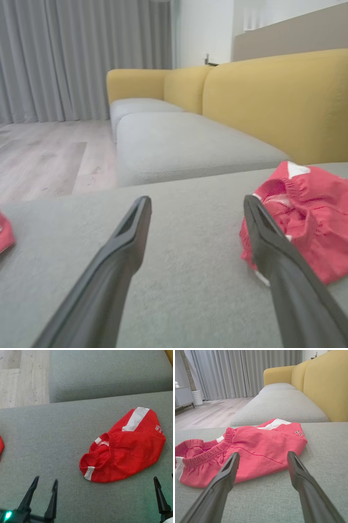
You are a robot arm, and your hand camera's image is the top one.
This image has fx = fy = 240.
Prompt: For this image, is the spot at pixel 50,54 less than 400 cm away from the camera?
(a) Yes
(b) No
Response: (a)

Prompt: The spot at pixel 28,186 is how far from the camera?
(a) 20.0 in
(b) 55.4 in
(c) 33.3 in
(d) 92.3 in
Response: (b)

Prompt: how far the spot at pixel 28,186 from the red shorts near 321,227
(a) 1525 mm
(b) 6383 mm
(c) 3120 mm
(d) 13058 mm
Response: (a)

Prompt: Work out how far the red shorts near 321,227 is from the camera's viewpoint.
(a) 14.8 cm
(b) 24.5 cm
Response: (b)

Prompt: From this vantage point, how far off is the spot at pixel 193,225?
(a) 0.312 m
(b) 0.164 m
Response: (a)

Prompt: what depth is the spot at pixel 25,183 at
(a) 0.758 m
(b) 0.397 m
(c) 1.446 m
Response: (c)

